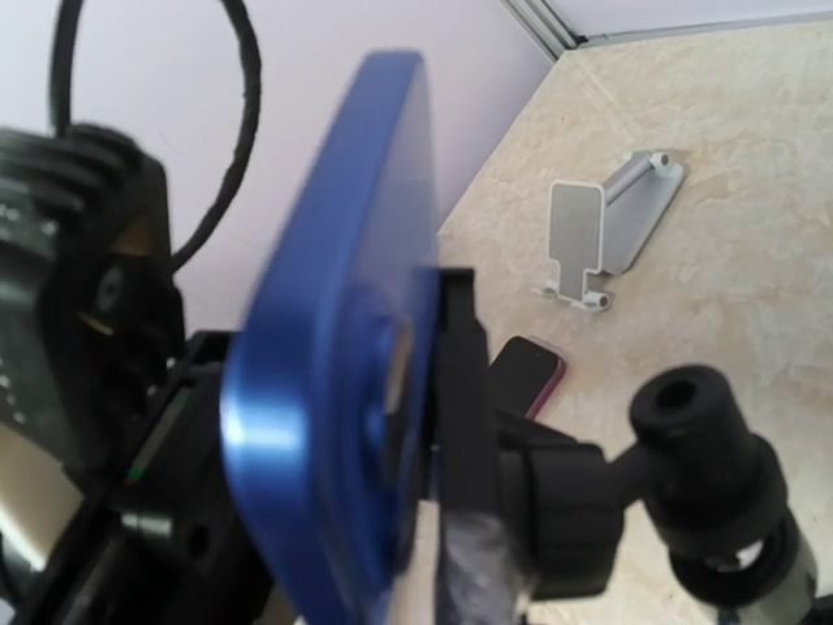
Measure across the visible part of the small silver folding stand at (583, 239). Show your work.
Physical size ≈ 14.2 cm
Edges: (549, 296), (636, 153)
Size in pixels = √((636 − 549)² + (296 − 153)²) = 167 px
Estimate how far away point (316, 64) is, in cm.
70.4
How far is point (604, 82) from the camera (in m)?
0.681
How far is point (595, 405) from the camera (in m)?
0.457
